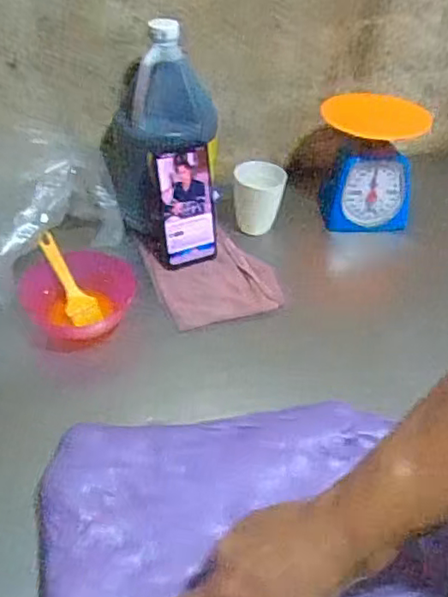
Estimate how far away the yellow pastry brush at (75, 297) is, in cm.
77.7
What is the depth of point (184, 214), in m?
0.83
